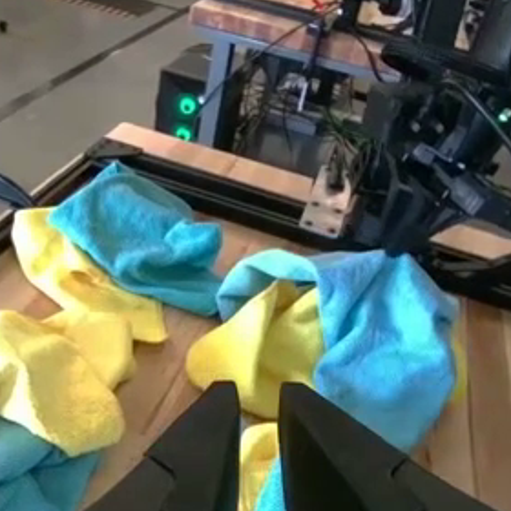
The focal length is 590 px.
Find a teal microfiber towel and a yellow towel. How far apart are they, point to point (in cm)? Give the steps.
Teal microfiber towel: at (123, 219), depth ≈ 62.0 cm
Yellow towel: at (62, 271), depth ≈ 58.9 cm
Offset across the image ≈ 7.8 cm
Depth offset = 62.0 - 58.9 = 3.1 cm
Distance = √(offset across the image² + depth offset²) = √(7.8² + 3.1²) = 8.4 cm
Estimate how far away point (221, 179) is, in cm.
79.9
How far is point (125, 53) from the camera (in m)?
3.80
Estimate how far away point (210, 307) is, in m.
0.60
